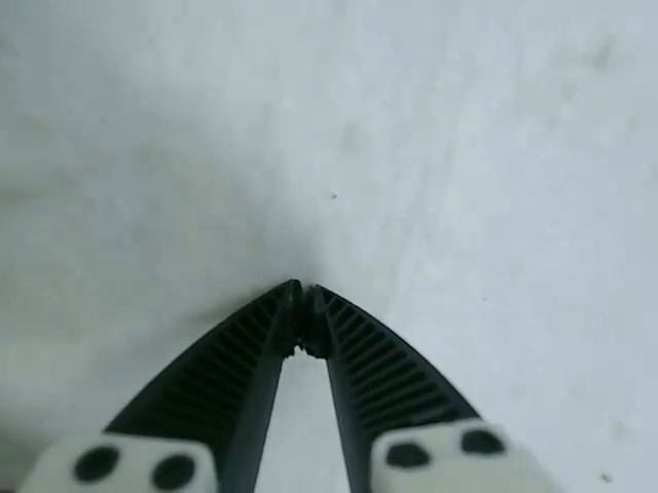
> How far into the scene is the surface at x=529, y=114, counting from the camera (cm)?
15.0 cm
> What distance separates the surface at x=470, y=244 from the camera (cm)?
16.3 cm
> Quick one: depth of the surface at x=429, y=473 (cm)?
7.5 cm
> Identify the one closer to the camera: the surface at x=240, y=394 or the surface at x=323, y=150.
The surface at x=240, y=394
